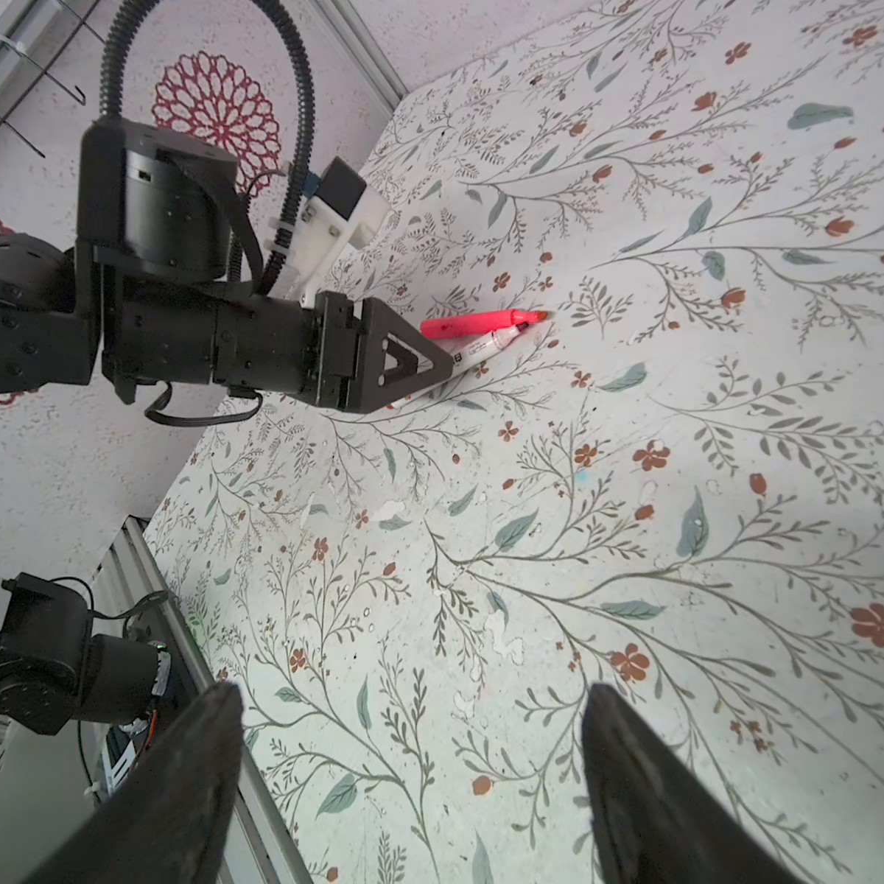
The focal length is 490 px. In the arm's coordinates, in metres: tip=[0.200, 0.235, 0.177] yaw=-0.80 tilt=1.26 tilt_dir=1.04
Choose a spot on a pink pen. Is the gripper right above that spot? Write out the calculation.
Pink pen: pixel (478, 323)
Going straight down, the gripper lands at: (677, 788)
Error right in the image ≈ -0.044 m
Error up in the image ≈ 0.277 m
Image right, in the arm's axes = (cos(yaw), sin(yaw)) = (cos(-0.80), sin(-0.80)) = (0.697, -0.717)
Image up, in the arm's axes = (-sin(yaw), cos(yaw)) = (0.717, 0.697)
Move = error right · image right + error up · image up = -0.044 · (0.697, -0.717) + 0.277 · (0.717, 0.697) = (0.168, 0.225) m
Goal = tip + move = (0.200, 0.235) + (0.168, 0.225) = (0.368, 0.460) m
Distance to move = √(0.168² + 0.225²) = 0.281 m
Lined up (within 0.02 m)? 0.281 ≥ 0.02, so no
